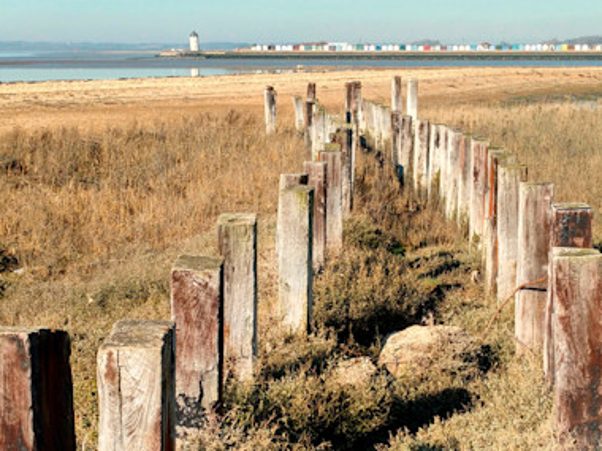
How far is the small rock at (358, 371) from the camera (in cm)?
529.5
